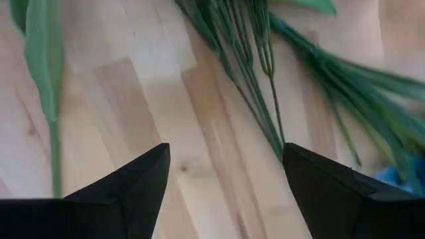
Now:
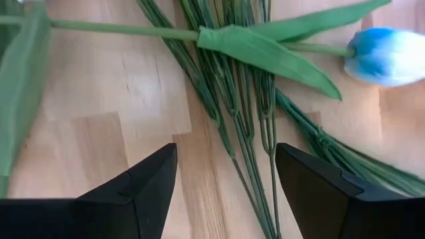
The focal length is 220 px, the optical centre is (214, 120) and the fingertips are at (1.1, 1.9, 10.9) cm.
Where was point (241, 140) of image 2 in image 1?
[242, 65]
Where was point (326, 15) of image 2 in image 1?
out of view
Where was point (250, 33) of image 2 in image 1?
out of view
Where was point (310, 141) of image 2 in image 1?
[307, 59]
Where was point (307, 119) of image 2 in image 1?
[303, 39]
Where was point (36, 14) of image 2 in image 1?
out of view
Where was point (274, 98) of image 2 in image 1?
[268, 21]
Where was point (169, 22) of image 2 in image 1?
out of view
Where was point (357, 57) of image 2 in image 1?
out of view
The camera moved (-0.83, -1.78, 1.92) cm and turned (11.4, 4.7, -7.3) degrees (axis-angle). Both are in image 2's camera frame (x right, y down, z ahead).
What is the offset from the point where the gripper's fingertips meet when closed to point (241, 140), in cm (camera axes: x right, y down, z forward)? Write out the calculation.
Same point in image 1: (242, 65)
Lens distortion: small
Without the rotation = (242, 65) rotated by (-11.4, -4.7, 7.3) degrees = (227, 113)
Shift in y = 113 - 140 = -27 px
Pixels from centre = 113 - 120 = -7 px
Depth = (focal length * move down - pixels from centre * move ahead) / shift = (220 * (-1.78) - (-7) * 1.92) / (-27) = (-391.6 - (-13.44)) / (-27) = -378.16 / (-27) = 14.0 cm
Right of the camera = (x - centre x) * depth / focal length = (241 - 214) * 14.0 / 220 = 1.7 cm
Down from the camera = (y - centre y) * depth / focal length = (140 - 120) * 14.0 / 220 = 1.3 cm
Offset = (right, down, depth) - fingertips = (1.7, 1.3, 14.0) - (1.1, 1.9, 10.9) = (0.6, -0.6, 3.1) cm
If I closed now, would that point be between the fingertips? no
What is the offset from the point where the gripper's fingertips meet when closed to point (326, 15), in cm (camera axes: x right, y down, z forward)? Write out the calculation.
Same point in image 1: out of view, so can't triangulate
Estimated depth ~ 11.9 cm
Right of the camera = (x - centre x) * depth / focal length = (326 - 214) * 11.9 / 220 = 6.1 cm
Down from the camera = (y - centre y) * depth / focal length = (15 - 120) * 11.9 / 220 = -5.7 cm
Offset = (right, down, depth) - fingertips = (6.1, -5.7, 11.9) - (1.1, 1.9, 10.9) = (5.0, -7.6, 1.0) cm
If I closed now, would that point be between the fingertips? no
